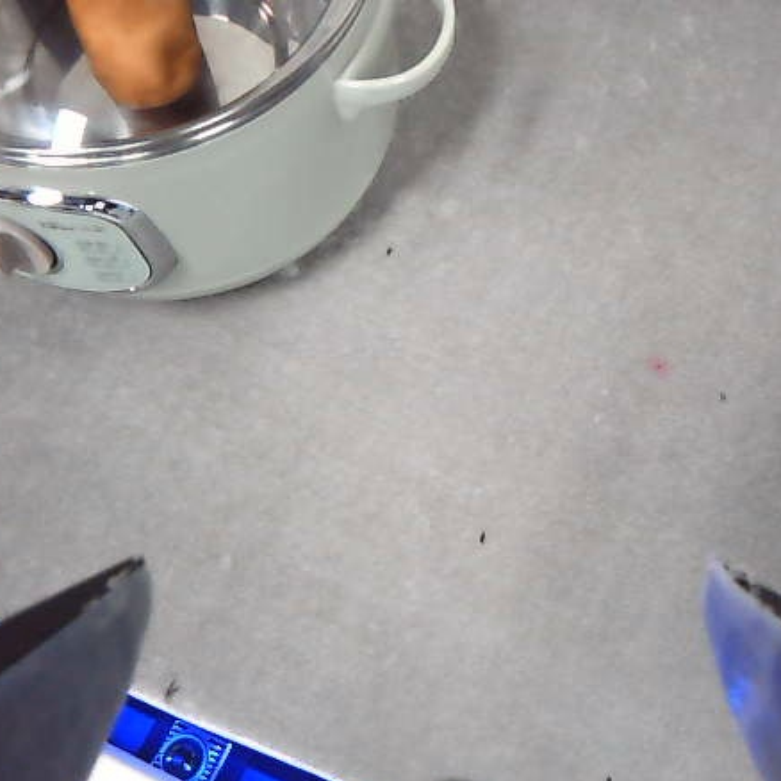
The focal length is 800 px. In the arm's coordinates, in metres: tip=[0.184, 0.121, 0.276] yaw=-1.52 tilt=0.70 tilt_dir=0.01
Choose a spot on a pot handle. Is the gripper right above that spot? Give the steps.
Pot handle: at (355, 97)
Spot straight below the gripper: (415, 660)
Error right in the picture ≈ -0.033 m
Error up in the picture ≈ 0.219 m
Picture right, in the arm's axes = (cos(yaw), sin(yaw)) = (cos(-1.52), sin(-1.52)) = (0.051, -0.999)
Picture up, in the arm's axes = (-sin(yaw), cos(yaw)) = (0.999, 0.051)
Move = error right * picture right + error up * picture up = -0.033 * (0.051, -0.999) + 0.219 * (0.999, 0.051) = (0.217, 0.044) m
New position = tip + move = (0.184, 0.121) + (0.217, 0.044) = (0.401, 0.165) m
Length of the move = sqrt(0.217^2 + 0.044^2) = 0.221 m
Lined up (within 0.02 m)? 0.221 >= 0.02, so no
